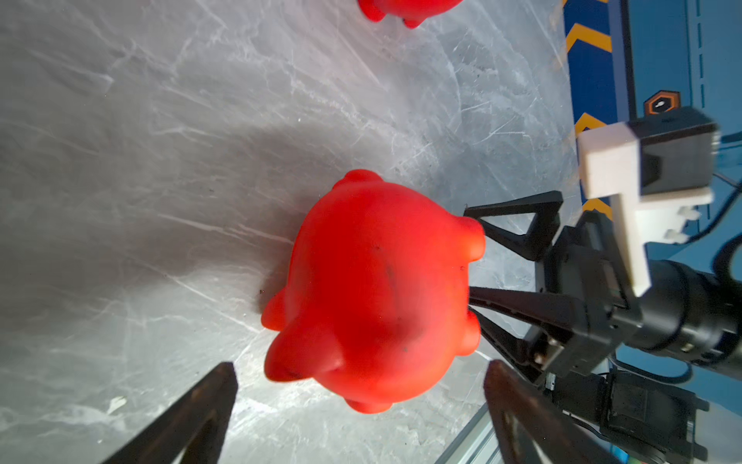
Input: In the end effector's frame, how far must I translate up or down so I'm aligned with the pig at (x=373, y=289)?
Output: Move 0.9 inches up.
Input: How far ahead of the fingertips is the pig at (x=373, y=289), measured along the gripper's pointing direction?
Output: I'd say 0.7 inches.
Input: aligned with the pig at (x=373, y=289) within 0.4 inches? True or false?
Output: False
